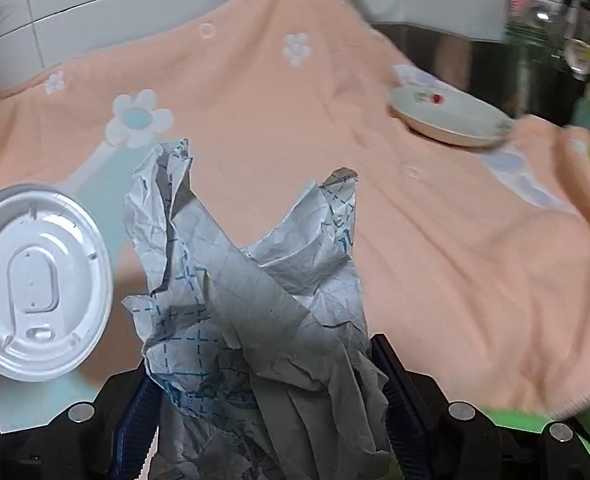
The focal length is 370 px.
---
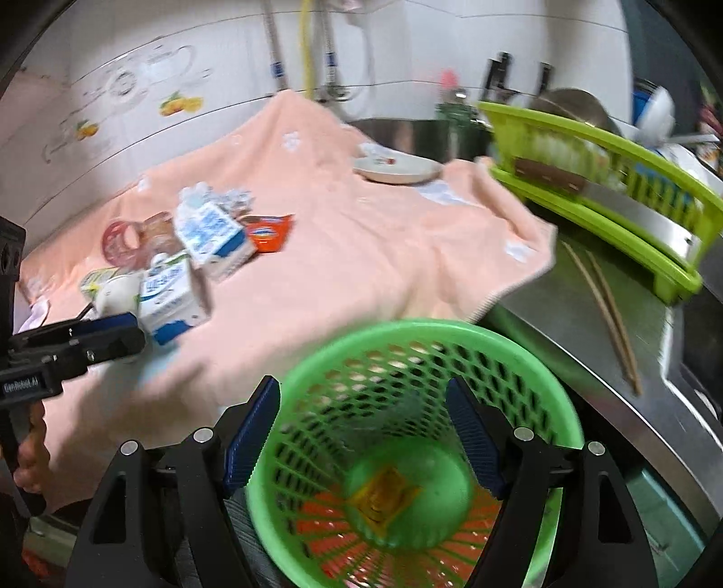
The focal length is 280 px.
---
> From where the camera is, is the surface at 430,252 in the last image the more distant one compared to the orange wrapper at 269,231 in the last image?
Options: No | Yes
No
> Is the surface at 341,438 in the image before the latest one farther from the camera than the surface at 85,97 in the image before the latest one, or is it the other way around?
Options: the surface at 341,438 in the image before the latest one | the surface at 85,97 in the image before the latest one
the surface at 85,97 in the image before the latest one
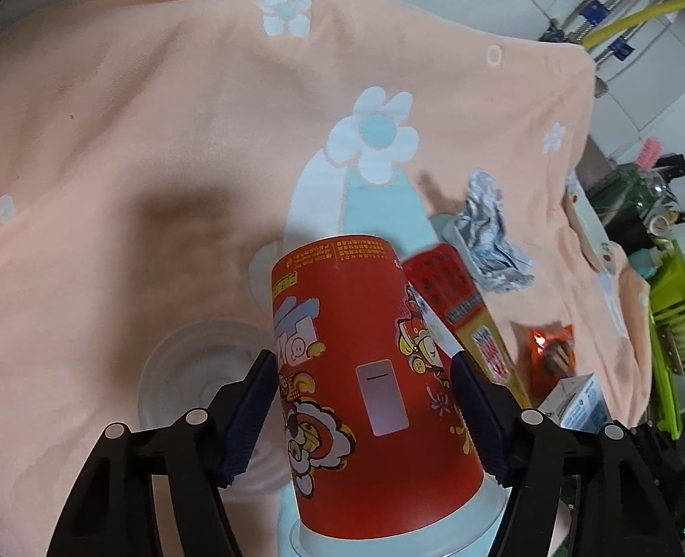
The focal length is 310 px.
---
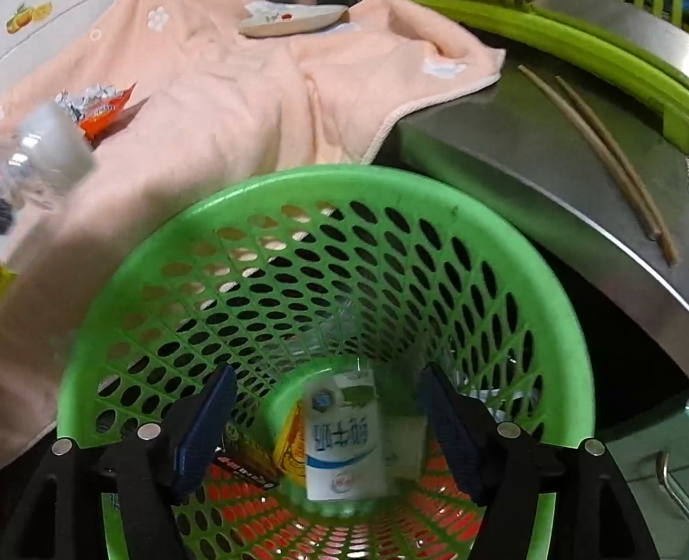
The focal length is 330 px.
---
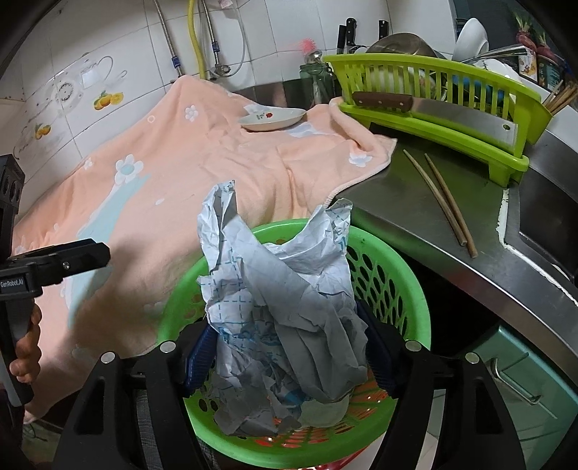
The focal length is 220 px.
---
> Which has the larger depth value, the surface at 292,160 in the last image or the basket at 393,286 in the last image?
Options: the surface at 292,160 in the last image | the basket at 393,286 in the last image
the surface at 292,160 in the last image
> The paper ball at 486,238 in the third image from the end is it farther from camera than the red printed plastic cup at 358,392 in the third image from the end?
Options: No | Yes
Yes
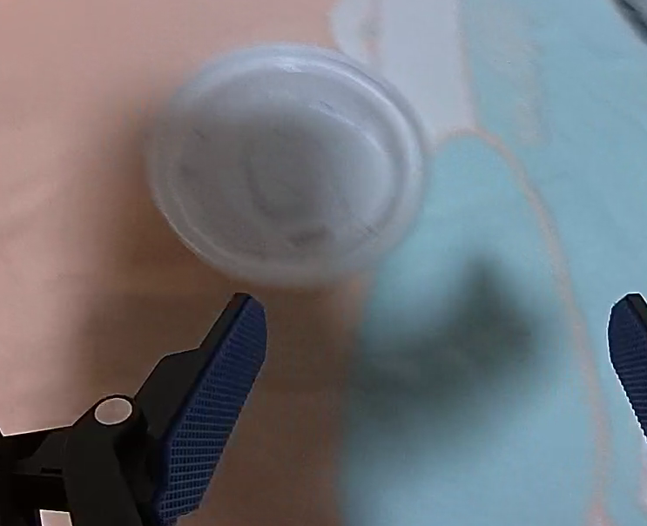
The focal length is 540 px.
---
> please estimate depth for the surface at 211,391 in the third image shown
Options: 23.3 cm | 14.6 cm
14.6 cm
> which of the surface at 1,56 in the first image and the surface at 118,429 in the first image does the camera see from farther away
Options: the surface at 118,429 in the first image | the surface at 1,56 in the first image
the surface at 1,56 in the first image
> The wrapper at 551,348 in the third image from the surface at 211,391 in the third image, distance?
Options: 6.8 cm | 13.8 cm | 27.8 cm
27.8 cm
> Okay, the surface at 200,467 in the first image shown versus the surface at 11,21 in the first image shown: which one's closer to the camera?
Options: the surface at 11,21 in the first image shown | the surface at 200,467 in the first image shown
the surface at 200,467 in the first image shown
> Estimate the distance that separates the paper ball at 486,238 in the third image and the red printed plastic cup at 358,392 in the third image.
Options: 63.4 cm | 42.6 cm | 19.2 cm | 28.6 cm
19.2 cm
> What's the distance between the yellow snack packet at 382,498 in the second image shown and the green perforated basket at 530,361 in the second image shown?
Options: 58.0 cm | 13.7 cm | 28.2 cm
28.2 cm
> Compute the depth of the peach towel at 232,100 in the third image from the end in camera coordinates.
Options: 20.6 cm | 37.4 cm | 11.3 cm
20.6 cm
